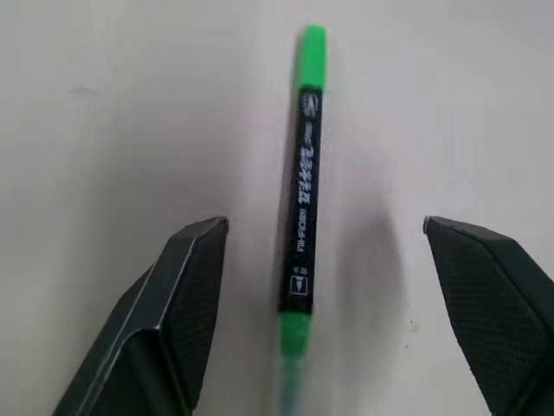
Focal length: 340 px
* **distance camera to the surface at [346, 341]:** 4 in
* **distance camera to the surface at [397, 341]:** 4 in
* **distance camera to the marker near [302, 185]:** 5 in
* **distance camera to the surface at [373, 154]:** 5 in
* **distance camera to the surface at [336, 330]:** 4 in
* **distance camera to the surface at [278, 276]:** 4 in
